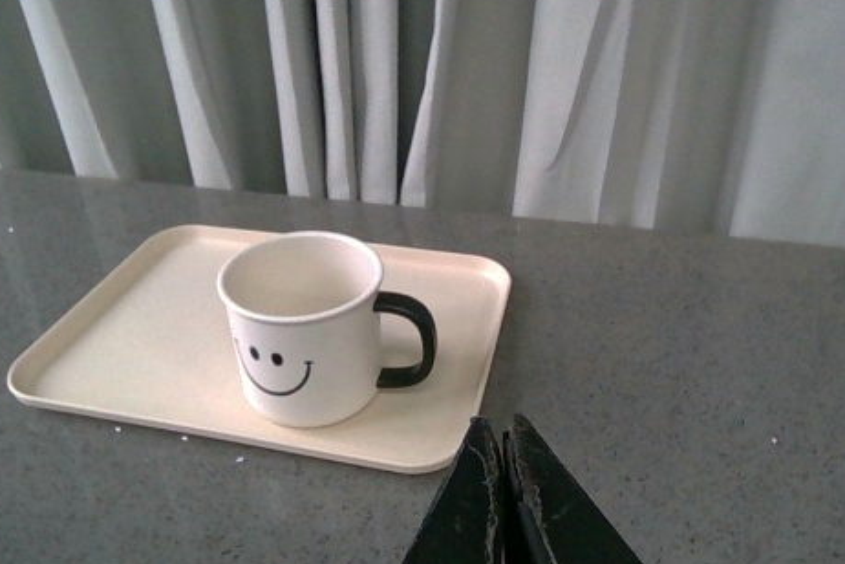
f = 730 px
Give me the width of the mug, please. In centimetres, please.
10.5 centimetres
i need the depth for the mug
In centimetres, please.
37.8 centimetres
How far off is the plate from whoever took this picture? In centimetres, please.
50.8 centimetres
